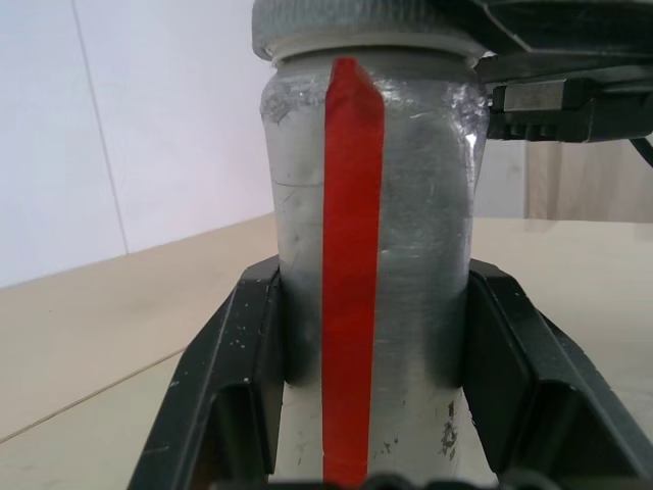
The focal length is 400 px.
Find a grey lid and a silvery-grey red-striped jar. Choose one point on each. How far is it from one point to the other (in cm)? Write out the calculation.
Grey lid: at (289, 28), depth: about 6.2 cm
Silvery-grey red-striped jar: at (374, 111), depth: about 6.2 cm
Gap across the image: about 1.9 cm
Depth gap = 6.2 - 6.2 = 0.0 cm
Total distance = sqrt(gap across the image^2 + depth gap^2) = sqrt(1.9^2 + 0.0^2) = 1.9 cm
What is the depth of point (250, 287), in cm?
7.7
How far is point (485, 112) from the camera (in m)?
0.069
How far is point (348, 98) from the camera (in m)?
0.062
